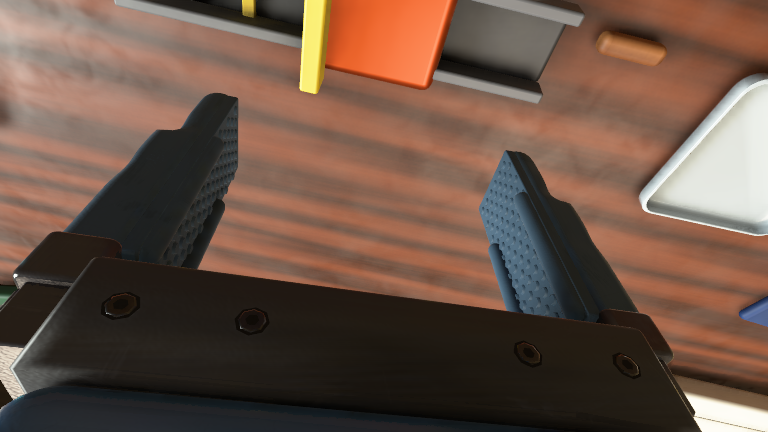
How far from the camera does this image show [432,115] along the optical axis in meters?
0.33

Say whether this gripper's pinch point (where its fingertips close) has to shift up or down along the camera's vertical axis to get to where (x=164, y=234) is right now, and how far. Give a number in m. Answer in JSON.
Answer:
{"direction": "down", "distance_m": 0.025}

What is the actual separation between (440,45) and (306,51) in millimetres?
82

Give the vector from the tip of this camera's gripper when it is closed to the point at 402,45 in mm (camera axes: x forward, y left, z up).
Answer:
(105, -16, 85)

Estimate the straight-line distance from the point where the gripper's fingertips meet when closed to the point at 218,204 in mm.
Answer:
55

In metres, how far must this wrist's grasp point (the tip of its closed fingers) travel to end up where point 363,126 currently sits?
0.20

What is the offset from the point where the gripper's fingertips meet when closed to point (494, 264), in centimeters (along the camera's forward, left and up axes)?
(-1.5, -4.1, -3.7)

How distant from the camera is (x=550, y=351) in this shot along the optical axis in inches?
2.67

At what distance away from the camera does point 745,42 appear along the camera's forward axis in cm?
27.3

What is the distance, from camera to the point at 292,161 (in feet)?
1.24

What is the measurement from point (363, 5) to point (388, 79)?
0.158 feet

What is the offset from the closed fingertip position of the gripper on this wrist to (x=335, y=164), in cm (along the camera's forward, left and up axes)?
(22.4, 3.9, 2.6)

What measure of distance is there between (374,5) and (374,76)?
0.04 m

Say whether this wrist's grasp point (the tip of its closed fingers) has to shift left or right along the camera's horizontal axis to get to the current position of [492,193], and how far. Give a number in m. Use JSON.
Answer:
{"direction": "right", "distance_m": 0.046}

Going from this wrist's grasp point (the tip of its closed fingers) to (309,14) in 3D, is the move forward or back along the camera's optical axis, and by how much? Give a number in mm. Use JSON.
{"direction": "forward", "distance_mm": 75}

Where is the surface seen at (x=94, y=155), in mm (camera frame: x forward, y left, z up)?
(393, 275, 57)

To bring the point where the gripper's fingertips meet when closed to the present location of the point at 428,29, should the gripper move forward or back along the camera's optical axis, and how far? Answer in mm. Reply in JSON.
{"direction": "forward", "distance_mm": 97}

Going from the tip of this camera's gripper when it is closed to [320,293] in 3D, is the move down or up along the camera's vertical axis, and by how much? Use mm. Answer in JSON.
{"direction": "down", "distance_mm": 34}

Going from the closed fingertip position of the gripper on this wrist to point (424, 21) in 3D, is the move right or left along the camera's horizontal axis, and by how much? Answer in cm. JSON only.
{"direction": "right", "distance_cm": 2.9}

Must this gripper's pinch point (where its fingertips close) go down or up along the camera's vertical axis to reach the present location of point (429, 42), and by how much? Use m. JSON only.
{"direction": "up", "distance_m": 0.085}
